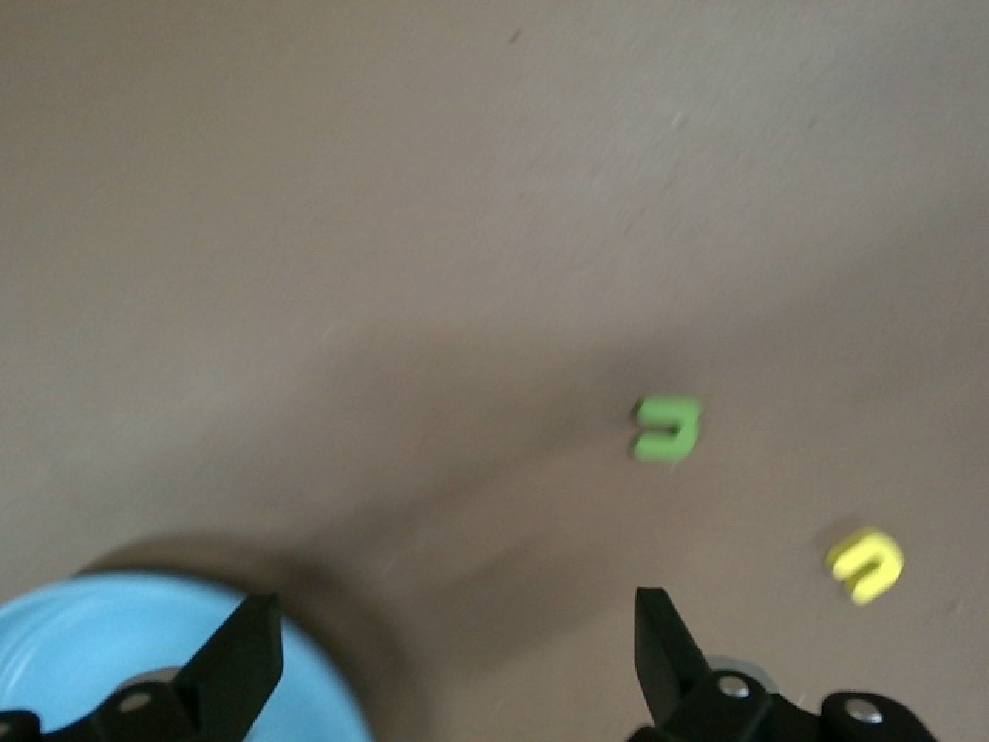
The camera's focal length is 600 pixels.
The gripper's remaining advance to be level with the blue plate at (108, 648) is 9 centimetres.
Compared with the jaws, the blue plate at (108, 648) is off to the left.
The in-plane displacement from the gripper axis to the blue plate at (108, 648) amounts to 16 centimetres left and 7 centimetres down.
